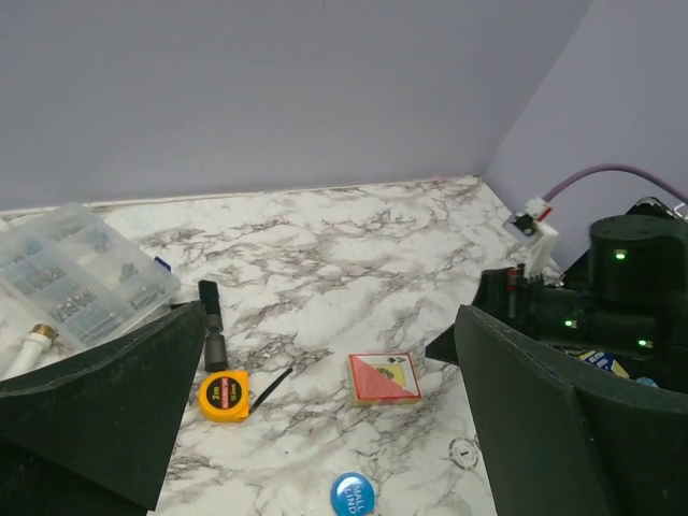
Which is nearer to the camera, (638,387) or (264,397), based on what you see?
(638,387)

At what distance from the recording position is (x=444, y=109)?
0.80 metres

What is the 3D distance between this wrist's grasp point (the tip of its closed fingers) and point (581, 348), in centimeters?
34.1

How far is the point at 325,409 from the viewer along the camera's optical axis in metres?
0.53

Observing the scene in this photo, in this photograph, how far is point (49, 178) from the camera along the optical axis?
0.58 meters

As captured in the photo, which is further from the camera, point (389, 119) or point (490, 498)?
point (389, 119)

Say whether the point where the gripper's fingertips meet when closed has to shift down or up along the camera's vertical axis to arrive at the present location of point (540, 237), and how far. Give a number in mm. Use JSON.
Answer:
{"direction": "up", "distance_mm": 45}

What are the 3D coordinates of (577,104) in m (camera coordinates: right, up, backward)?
(0.447, 0.306, -0.806)

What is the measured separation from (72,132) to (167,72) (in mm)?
148

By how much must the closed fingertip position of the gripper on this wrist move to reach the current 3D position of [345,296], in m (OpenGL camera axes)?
(0.004, -0.032, -0.506)

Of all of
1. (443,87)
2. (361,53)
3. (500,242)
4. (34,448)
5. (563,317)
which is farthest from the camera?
(500,242)

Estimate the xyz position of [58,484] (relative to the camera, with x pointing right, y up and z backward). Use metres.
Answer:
(-0.053, -0.040, -0.076)

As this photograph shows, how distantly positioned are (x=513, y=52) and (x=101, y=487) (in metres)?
0.87

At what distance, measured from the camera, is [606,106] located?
76.1 centimetres

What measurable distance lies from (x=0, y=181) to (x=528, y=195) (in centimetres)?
94.7

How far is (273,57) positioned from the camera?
579 mm

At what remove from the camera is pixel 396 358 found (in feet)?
1.91

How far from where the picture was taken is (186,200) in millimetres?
692

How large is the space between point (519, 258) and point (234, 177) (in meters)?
0.57

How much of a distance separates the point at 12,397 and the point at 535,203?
424mm

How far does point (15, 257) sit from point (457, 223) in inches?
28.75

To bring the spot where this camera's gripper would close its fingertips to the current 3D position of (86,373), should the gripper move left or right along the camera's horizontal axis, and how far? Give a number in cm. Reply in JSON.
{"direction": "left", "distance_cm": 4.7}

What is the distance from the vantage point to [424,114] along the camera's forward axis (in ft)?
2.58

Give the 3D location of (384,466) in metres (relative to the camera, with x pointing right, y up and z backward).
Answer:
(0.045, -0.243, -0.502)

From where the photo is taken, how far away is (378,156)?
2.704 feet

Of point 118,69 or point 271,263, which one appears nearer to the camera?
point 118,69

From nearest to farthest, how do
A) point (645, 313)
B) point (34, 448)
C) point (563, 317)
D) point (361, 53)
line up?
point (34, 448)
point (645, 313)
point (563, 317)
point (361, 53)
